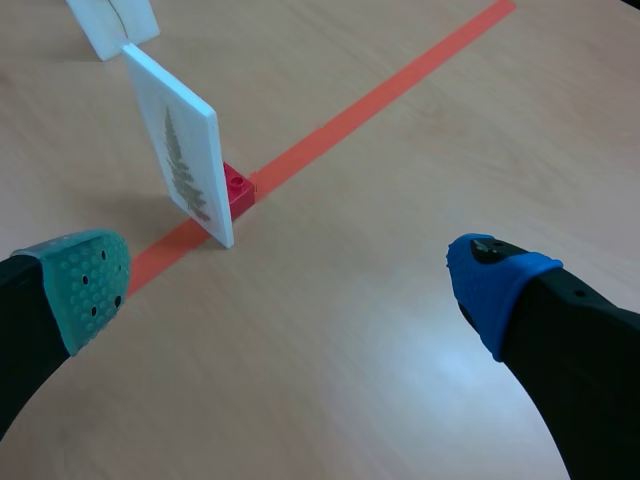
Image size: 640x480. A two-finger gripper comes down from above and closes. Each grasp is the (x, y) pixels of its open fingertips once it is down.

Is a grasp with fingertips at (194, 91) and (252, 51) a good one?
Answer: No

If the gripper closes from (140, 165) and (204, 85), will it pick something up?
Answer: Yes

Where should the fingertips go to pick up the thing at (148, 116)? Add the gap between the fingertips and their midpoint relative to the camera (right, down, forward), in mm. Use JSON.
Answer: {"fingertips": [[118, 139], [242, 120]], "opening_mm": 59, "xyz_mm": [-71, -53, 192]}

